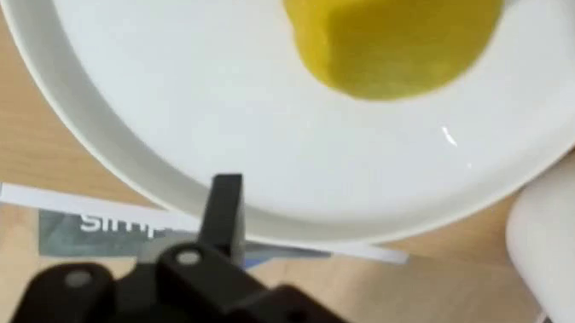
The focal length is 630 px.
Prompt: Report the point-to-point distance between the spot at (x=558, y=83) and the spot at (x=463, y=307). Report lengths in inches. Format: JSON
Response: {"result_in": 7.0}

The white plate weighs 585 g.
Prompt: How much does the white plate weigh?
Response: 585 g

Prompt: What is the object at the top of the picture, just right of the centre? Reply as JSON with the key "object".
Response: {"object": "rounded yellow object, possibly a lemon"}

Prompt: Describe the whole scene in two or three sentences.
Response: A large white plate with a rounded yellow object on it fills much of the view, above a light wood-coloured surface. Part of a black gripper shows at the bottom, near a strip with white lettering on a grey background. A smooth white object is partly visible at the right edge.

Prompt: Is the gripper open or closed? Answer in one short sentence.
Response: It's not possible to tell, because only part of the gripper is clearly in view.

Prompt: Depth check: is the spot at (x=446, y=301) in front of the spot at (x=33, y=39) from the camera's point of view? Format: JSON
Response: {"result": false}

